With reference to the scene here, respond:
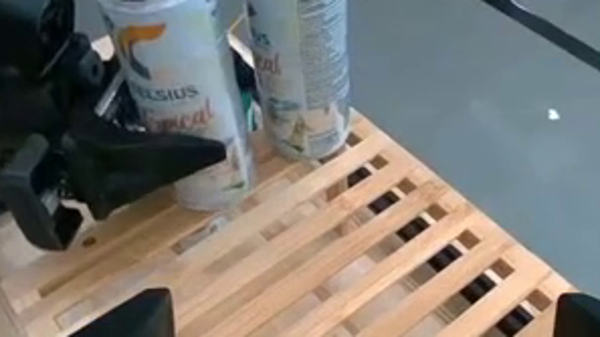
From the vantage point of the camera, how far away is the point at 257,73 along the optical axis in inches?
15.48

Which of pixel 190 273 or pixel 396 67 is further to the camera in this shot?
pixel 396 67

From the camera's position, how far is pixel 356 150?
43.9 centimetres

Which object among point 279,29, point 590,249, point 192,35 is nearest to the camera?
point 192,35

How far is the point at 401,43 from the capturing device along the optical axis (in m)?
2.118

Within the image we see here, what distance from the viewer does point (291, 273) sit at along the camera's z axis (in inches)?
14.94

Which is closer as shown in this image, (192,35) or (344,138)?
(192,35)

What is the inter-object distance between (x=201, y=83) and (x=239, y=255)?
11.0cm

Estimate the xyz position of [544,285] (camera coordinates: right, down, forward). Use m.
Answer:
(0.137, 0.066, 0.361)

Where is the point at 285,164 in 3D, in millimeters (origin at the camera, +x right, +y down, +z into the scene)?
(-9, -2, 433)

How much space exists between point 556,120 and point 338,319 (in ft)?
5.431

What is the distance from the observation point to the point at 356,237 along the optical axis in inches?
15.51

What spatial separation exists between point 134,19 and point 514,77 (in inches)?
72.05

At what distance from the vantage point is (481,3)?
2233 millimetres

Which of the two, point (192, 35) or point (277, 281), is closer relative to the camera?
point (192, 35)

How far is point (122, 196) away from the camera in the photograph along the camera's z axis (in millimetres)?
360

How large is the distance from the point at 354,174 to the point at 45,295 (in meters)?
0.205

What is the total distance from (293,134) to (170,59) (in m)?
0.113

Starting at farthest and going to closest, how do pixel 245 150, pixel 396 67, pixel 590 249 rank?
pixel 396 67 > pixel 590 249 > pixel 245 150

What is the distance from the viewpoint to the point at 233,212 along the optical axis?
16.23 inches

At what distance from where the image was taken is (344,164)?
43.1cm

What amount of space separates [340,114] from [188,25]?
12.3 centimetres

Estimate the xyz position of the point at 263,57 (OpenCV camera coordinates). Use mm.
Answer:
(-20, -62, 375)
